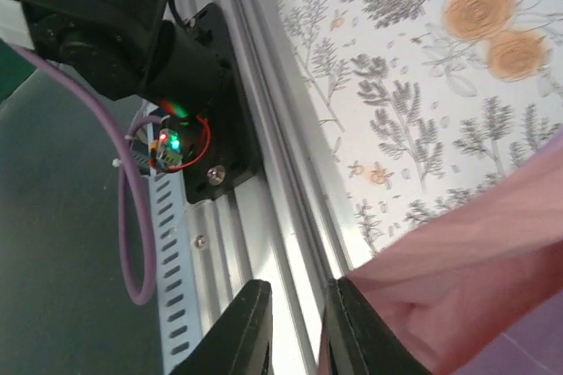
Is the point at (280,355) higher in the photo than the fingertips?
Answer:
No.
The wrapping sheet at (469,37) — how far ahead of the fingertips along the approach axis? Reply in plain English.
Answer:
Measured along the approach axis, the fingertips are short of the wrapping sheet at (469,37) by 17.3 centimeters.
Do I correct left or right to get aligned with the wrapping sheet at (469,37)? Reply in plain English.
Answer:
Horizontally, the wrapping sheet at (469,37) is offset from the gripper to the right.
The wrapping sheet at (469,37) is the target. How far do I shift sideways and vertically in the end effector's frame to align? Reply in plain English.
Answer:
The sideways and vertical offset from the gripper's axis to the wrapping sheet at (469,37) is 9.8 centimeters right and 3.8 centimeters up.
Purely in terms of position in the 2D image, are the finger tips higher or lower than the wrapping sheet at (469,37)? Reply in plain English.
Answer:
In the 2D image, the finger tips appear lower than the wrapping sheet at (469,37).
